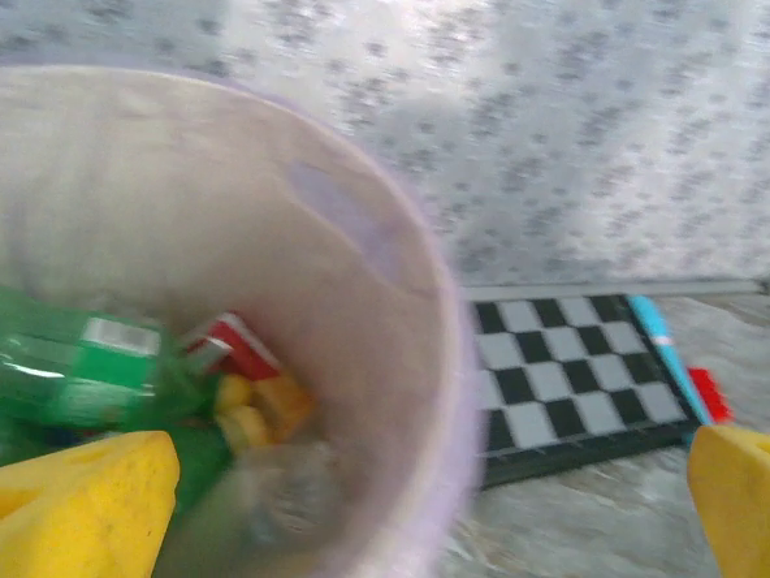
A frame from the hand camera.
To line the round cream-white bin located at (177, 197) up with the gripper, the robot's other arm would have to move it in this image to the right.
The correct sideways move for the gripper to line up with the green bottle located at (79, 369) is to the left.
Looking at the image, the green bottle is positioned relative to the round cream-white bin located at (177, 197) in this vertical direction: down.
